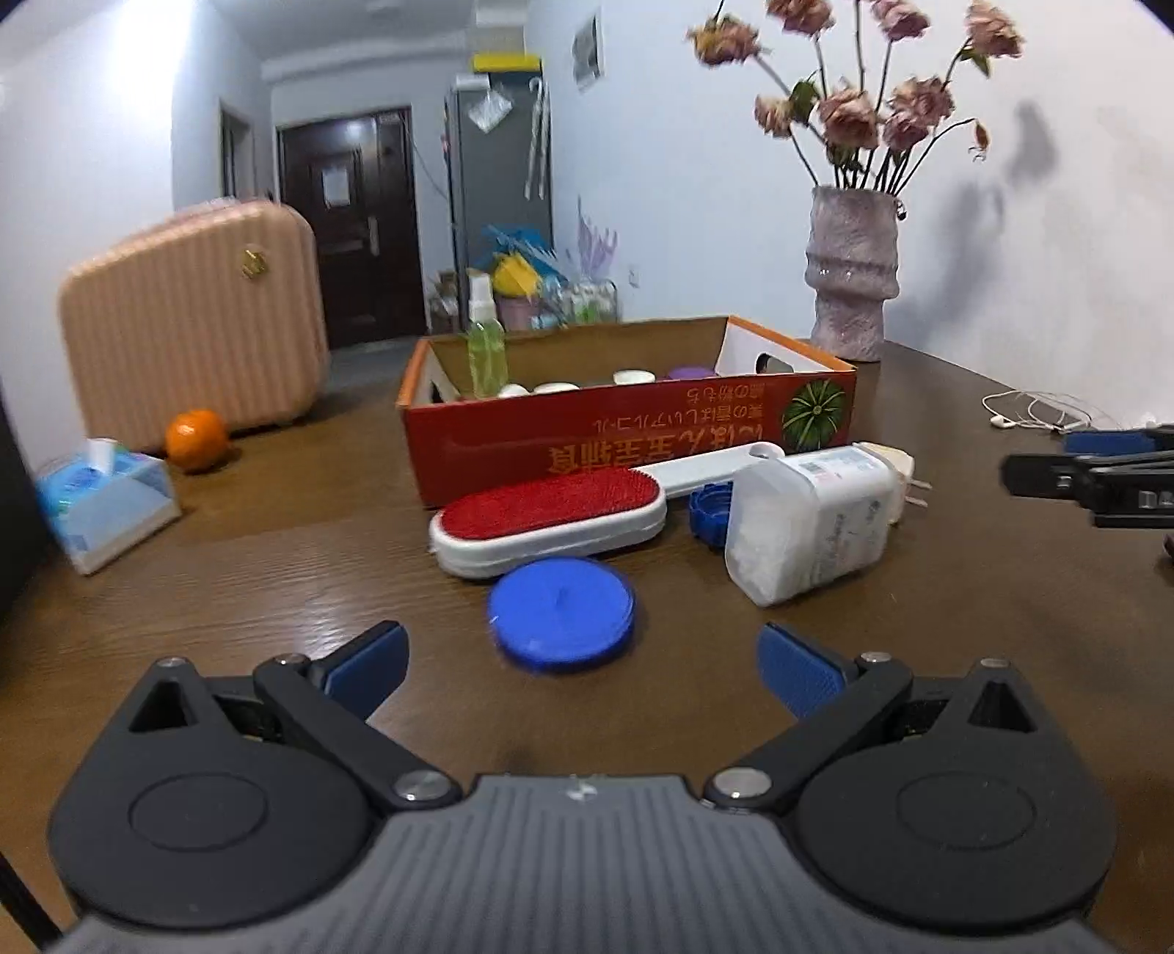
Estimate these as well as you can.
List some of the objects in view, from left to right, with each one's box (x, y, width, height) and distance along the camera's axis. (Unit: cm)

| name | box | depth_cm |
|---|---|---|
| pink suitcase | [59, 201, 270, 249] | 43.3 |
| orange fruit | [166, 409, 64, 64] | 41.2 |
| red cardboard box | [398, 317, 458, 190] | 36.1 |
| red lint brush | [430, 467, 237, 112] | 27.3 |
| gray refrigerator | [446, 74, 107, 254] | 266.3 |
| white plastic bottle | [467, 274, 42, 124] | 48.2 |
| blue round lid | [488, 557, 147, 113] | 23.7 |
| blue round lid | [689, 481, 44, 69] | 31.2 |
| white plastic bottle | [725, 446, 177, 161] | 22.9 |
| flower vase | [805, 186, 95, 177] | 61.5 |

